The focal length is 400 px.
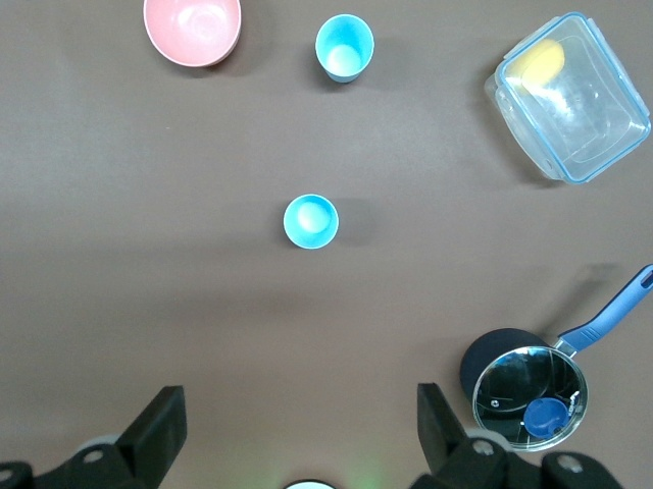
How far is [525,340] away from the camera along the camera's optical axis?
2.008 ft

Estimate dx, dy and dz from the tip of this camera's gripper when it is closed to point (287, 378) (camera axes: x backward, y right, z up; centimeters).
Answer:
(-52.3, -6.2, -17.1)

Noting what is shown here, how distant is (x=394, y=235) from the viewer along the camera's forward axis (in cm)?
64.0

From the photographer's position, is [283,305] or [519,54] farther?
[283,305]

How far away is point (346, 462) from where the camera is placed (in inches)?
28.03

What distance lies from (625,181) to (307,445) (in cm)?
69.1

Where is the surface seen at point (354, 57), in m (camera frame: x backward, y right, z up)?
(-0.592, 0.038, 0.285)

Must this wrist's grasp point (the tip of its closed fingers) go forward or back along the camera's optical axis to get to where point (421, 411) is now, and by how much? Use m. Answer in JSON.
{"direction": "back", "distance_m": 0.022}

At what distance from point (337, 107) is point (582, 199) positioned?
41.3 centimetres

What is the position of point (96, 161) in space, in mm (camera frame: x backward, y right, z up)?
(-632, -376, 137)

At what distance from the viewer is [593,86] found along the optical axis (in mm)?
541

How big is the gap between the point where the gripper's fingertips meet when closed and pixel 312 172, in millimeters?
496

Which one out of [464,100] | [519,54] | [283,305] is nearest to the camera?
[519,54]

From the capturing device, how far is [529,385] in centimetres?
62.2

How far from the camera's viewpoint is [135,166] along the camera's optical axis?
632 millimetres

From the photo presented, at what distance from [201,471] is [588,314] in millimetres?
737

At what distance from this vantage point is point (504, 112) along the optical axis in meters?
0.559

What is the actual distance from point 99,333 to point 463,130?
0.697m

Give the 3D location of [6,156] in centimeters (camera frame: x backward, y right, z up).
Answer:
(-63.5, -52.3, 14.6)

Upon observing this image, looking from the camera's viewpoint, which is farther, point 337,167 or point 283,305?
point 283,305

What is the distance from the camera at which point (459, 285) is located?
650 mm

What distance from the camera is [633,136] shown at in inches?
21.33

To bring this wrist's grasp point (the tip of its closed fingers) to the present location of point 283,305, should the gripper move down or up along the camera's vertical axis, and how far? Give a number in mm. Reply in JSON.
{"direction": "down", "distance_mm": 40}

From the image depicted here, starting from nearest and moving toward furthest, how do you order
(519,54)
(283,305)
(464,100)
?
(519,54), (464,100), (283,305)

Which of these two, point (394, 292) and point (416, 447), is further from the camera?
point (416, 447)

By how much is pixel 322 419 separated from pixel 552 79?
0.646 m

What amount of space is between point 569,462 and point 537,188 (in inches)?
23.94
